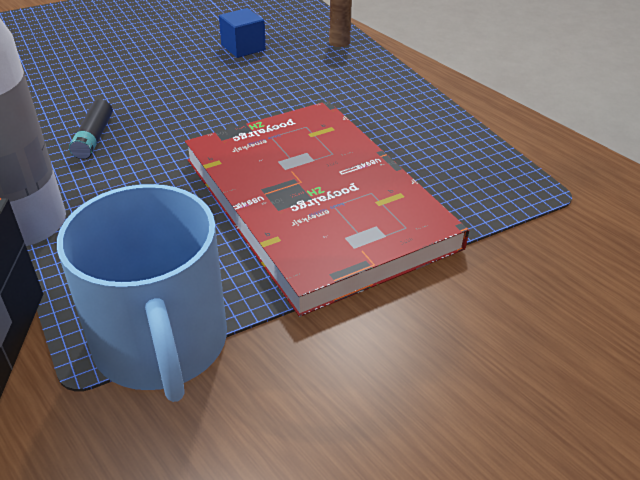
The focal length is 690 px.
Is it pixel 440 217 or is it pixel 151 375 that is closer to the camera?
pixel 151 375

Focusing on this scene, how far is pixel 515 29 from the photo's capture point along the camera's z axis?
280.5cm

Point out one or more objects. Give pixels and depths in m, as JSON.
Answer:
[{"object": "block", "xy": [242, 32], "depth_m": 0.681}, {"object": "book", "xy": [322, 205], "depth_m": 0.491}]

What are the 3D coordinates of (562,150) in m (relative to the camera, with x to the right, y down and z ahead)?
(0.207, -0.076, 0.585)

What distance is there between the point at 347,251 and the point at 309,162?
0.104m

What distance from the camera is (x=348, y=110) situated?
62.4 cm

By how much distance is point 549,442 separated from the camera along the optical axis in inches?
14.75

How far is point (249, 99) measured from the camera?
0.636 meters

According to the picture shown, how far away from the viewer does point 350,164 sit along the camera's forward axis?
528mm

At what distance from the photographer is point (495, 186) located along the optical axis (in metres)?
0.542

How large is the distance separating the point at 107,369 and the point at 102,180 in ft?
0.651

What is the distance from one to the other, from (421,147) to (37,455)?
374 millimetres

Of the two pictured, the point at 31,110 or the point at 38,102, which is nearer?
the point at 31,110

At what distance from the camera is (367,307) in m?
0.447

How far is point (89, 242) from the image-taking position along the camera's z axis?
15.55 inches

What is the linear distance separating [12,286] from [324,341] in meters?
0.188

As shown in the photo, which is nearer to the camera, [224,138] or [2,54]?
[2,54]

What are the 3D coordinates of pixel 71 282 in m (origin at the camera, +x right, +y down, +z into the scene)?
(-0.128, 0.022, 0.353)
